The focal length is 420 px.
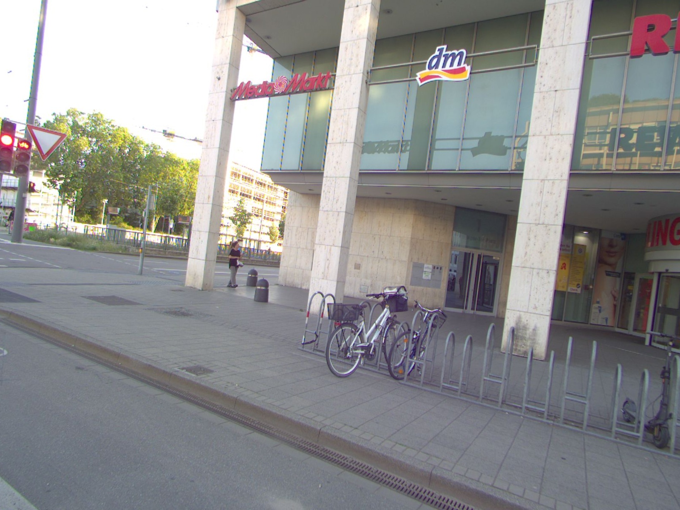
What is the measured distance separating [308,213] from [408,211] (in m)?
4.59

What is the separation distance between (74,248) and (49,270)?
12.9 m

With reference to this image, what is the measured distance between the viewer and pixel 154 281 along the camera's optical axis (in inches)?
574

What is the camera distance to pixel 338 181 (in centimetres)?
1154

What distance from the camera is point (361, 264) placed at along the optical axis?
58.3ft

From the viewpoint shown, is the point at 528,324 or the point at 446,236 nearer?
the point at 528,324

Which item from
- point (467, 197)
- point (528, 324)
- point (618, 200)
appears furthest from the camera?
point (467, 197)

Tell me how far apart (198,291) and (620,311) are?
1780cm

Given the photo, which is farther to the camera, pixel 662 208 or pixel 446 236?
pixel 446 236

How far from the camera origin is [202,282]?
45.4 ft

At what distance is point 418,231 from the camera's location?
17021 mm

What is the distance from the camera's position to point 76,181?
29.1 metres

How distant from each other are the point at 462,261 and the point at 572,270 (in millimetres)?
17955

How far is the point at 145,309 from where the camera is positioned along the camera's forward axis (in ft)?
30.2

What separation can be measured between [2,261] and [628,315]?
990 inches

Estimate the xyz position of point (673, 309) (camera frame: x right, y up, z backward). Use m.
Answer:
(10.52, -1.67, -13.76)

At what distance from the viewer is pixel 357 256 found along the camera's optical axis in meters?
17.9

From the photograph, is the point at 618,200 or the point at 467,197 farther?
the point at 467,197

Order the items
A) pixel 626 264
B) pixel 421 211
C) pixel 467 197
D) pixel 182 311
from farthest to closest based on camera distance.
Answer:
1. pixel 626 264
2. pixel 421 211
3. pixel 467 197
4. pixel 182 311

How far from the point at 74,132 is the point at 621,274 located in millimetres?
82912

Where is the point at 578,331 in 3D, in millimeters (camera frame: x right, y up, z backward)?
(9087, -2816, -16432)

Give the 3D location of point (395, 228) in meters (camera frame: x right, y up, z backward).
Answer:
(2.23, 1.02, -17.26)

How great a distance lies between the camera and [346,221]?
11453mm
